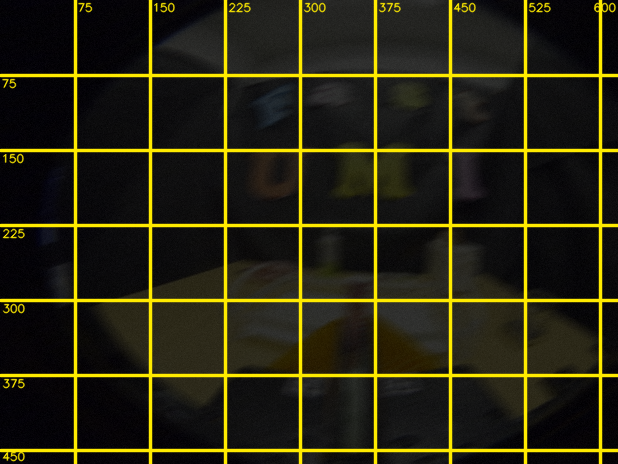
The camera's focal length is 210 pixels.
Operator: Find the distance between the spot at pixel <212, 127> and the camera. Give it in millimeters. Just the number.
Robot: 965
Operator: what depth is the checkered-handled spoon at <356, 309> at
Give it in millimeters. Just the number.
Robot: 109
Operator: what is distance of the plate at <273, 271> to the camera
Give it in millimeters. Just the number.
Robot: 778
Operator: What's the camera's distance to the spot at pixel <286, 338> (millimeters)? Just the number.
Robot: 301
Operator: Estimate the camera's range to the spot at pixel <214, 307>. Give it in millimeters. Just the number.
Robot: 439
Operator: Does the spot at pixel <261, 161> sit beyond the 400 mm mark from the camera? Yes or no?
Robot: yes
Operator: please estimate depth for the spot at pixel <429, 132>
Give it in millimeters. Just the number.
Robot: 812
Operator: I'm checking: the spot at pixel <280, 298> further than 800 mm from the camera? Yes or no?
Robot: no
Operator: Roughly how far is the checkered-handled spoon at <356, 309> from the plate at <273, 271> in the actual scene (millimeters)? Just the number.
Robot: 700
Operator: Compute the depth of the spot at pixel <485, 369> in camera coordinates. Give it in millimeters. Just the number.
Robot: 142
